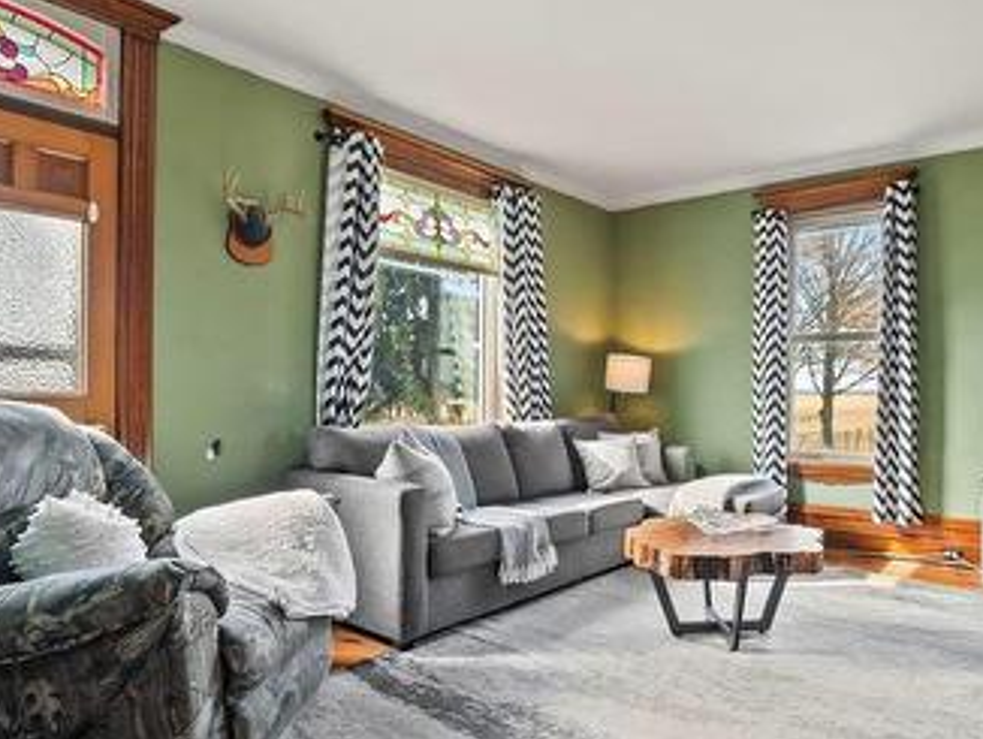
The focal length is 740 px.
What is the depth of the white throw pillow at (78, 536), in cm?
195.8
